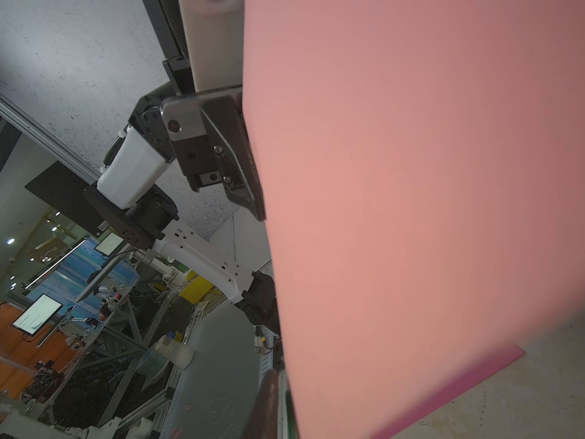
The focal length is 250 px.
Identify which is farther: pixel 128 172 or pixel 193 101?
pixel 128 172

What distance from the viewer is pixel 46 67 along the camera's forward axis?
23.19 inches

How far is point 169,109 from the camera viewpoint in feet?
0.521

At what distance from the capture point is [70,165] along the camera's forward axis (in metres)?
0.680

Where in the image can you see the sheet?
(437,190)

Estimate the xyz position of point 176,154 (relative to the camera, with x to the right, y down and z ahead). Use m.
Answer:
(-0.084, -0.043, 0.180)

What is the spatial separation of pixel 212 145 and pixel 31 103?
2.568ft

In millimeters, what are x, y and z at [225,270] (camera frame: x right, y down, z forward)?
(-135, 96, 486)

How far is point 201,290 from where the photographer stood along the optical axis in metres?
1.034

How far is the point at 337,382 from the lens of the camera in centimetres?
7.4

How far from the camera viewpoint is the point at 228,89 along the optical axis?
6.23 inches

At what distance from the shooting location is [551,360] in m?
0.251

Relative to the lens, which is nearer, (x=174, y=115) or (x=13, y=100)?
(x=174, y=115)

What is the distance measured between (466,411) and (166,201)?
20.58 inches

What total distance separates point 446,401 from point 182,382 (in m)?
0.721

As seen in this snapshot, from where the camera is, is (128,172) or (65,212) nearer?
(128,172)

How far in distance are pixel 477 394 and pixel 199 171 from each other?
14.42 inches

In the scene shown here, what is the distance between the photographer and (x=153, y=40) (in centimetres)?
57.3
